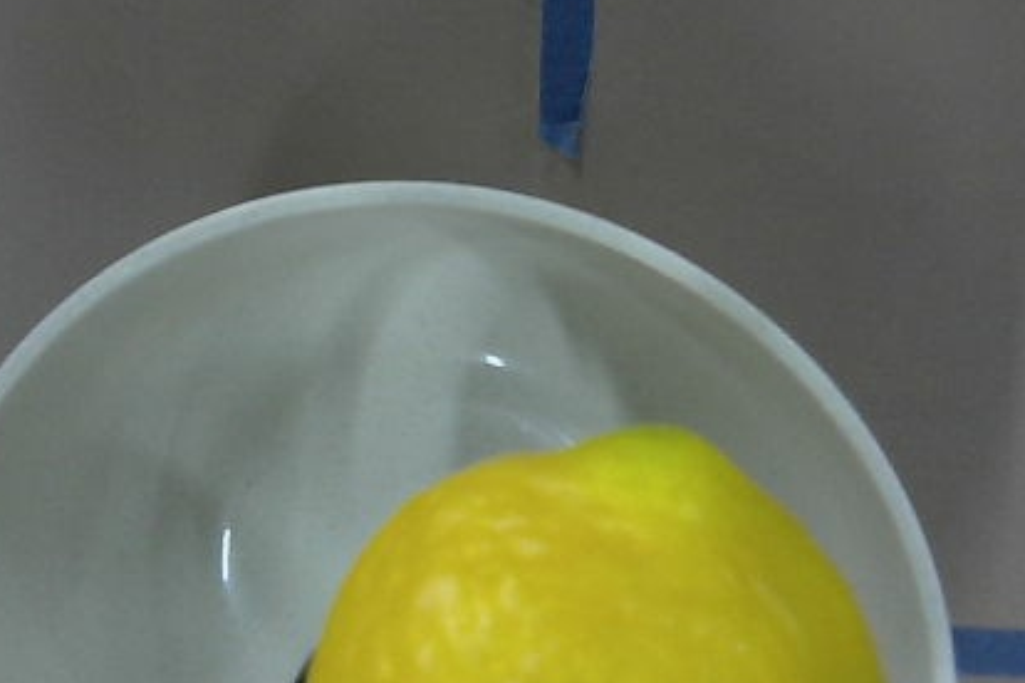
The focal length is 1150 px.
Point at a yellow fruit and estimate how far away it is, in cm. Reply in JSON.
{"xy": [605, 671], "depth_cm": 11.5}
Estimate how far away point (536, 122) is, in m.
0.223
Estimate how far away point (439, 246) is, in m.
0.214
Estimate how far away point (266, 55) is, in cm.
22.6
